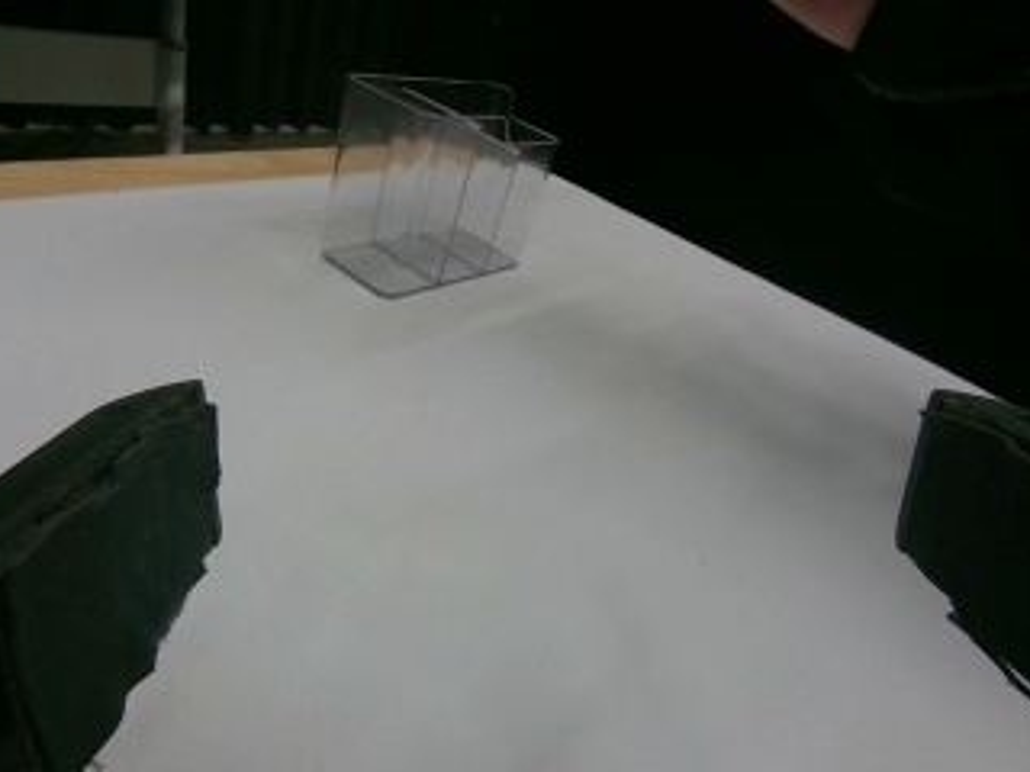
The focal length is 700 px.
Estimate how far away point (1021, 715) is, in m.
0.258
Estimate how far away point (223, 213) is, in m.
0.416
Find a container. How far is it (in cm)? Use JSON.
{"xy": [436, 181], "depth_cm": 36.3}
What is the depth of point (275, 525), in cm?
23.5
